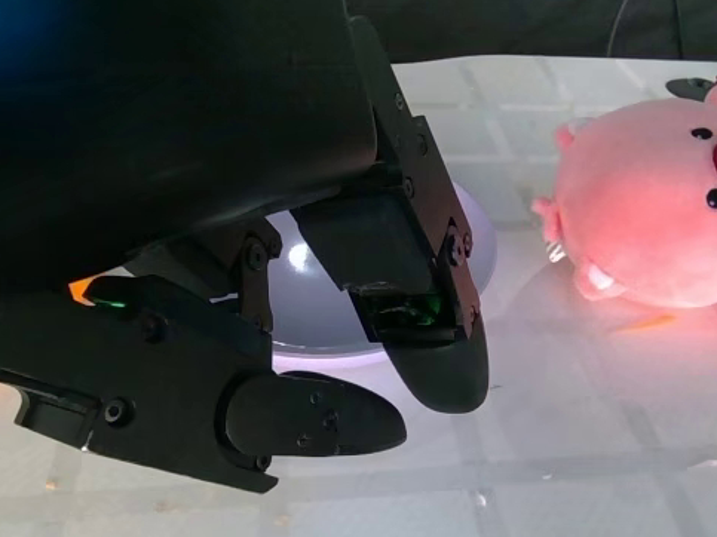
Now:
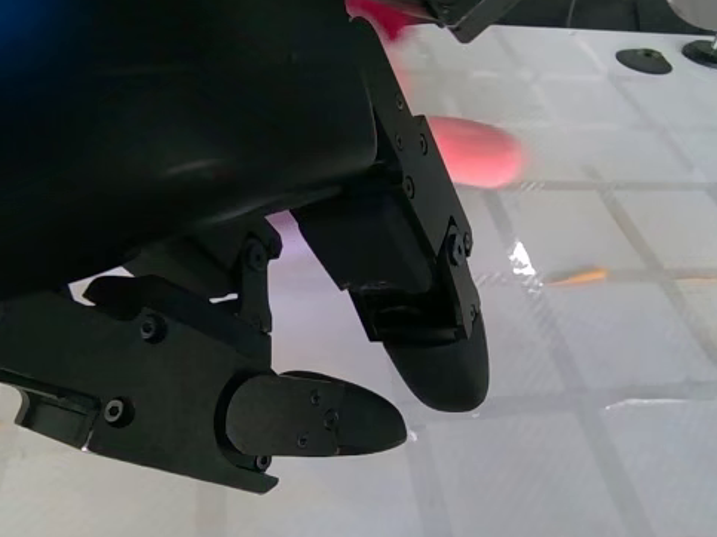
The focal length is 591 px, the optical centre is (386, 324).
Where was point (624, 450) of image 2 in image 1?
[708, 518]
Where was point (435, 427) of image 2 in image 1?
[504, 491]
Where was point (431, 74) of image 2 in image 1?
[478, 109]
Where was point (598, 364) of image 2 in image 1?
[673, 420]
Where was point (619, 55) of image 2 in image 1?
[670, 85]
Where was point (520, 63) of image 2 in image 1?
[568, 95]
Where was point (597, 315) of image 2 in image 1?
[668, 366]
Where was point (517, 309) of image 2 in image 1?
[583, 359]
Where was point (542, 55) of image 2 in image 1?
[590, 87]
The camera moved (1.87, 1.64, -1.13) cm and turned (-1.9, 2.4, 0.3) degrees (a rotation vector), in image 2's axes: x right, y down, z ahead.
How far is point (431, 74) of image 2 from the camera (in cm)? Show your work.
Same point in image 1: (478, 109)
Lens distortion: small
Corrected for the turn = (478, 109) rotated by (1.9, -2.4, -0.3) degrees = (453, 87)
Parallax in x = 453 − 431 = 22 px
Pixels from centre = 453 − 386 = 67 px
Depth = (focal length × move right − pixels from centre × move ahead) / parallax = (591 × 1.87 − 67 × (-1.13)) / 22 = (1105.17 − (-75.71)) / 22 = 1180.88 / 22 = 53.7 cm
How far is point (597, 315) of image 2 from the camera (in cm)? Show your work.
Same point in image 1: (668, 366)
Lens distortion: small
Corrected for the turn = (668, 366) rotated by (1.9, -2.4, -0.3) degrees = (638, 344)
Parallax in x = 638 − 597 = 41 px
Pixels from centre = 638 − 386 = 252 px
Depth = (focal length × move right − pixels from centre × move ahead) / parallax = (591 × 1.87 − 252 × (-1.13)) / 41 = (1105.17 − (-284.76)) / 41 = 1389.93 / 41 = 33.9 cm
